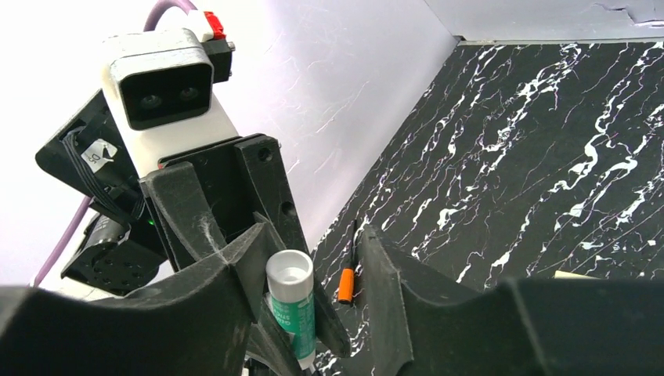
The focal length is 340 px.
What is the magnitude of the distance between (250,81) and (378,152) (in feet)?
1.06

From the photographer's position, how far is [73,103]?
55.7 cm

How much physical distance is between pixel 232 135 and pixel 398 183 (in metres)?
0.53

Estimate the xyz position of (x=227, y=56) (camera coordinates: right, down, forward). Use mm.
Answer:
(-55, -70, 175)

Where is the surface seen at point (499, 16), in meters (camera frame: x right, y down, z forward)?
(0.318, -0.333, 0.639)

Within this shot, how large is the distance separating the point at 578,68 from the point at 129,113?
0.61m

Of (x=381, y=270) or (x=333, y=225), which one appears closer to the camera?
(x=381, y=270)

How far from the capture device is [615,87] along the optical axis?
0.46 metres

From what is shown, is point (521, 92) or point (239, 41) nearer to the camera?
point (521, 92)

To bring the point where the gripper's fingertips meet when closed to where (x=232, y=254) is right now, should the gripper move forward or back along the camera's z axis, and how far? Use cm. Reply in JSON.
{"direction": "back", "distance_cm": 4.5}

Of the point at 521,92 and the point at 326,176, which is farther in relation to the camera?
the point at 326,176

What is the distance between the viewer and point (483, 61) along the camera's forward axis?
677 mm

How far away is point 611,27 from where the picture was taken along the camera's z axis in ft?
1.63

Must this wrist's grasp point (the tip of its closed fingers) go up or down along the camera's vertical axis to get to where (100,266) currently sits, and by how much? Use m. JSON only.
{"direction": "down", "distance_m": 0.041}

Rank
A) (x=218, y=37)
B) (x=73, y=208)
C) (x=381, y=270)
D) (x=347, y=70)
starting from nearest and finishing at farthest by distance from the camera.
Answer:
1. (x=381, y=270)
2. (x=218, y=37)
3. (x=73, y=208)
4. (x=347, y=70)

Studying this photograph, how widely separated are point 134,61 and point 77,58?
0.54m

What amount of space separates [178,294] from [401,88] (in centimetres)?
79.7

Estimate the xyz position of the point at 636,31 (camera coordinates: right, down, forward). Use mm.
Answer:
(426, -224, 473)

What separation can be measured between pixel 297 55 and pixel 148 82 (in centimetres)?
57.2

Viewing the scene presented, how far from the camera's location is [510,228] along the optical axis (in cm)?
47.6

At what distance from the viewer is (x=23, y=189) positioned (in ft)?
1.88

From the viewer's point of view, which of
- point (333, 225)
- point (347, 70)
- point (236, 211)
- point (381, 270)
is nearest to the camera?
point (381, 270)

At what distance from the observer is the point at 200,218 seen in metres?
0.17

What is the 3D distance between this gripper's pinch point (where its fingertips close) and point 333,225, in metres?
0.64

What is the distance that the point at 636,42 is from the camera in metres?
0.47

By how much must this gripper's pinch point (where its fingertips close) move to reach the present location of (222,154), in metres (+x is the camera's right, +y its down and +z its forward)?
(-0.051, -0.037, 0.034)

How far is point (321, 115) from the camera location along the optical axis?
74.0 centimetres
